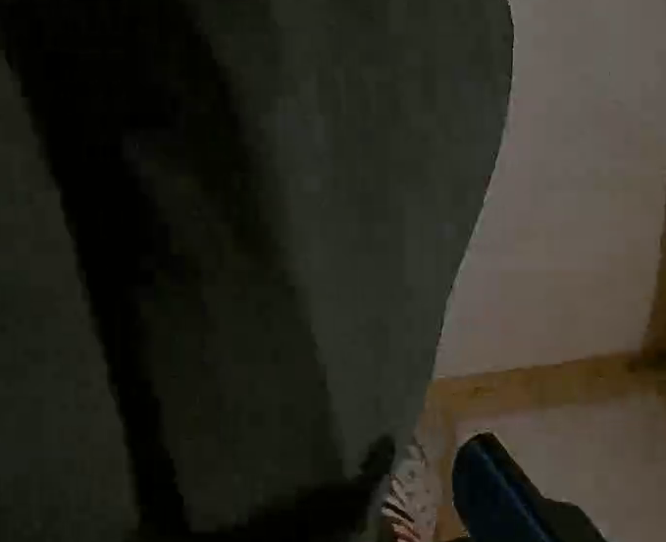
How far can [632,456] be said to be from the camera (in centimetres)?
137.9

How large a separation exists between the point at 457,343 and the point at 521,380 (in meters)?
0.281

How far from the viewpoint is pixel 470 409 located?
1630mm

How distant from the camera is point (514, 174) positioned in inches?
50.06

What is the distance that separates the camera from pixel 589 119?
1.200 m

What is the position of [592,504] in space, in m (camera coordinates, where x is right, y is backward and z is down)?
(0.672, -1.319, 0.560)

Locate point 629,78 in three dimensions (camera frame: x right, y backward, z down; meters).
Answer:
(0.665, -1.151, -0.407)

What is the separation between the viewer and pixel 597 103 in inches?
46.47

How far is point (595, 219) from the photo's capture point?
1328 mm

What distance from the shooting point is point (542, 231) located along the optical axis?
1.343 metres

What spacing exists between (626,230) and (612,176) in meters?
0.154

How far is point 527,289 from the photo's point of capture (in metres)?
1.431

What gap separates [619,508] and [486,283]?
0.658 m

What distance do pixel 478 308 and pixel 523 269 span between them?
15.2cm

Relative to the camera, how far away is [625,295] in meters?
1.438

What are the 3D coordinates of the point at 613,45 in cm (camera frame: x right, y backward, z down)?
(61.6, -111.4, -46.3)
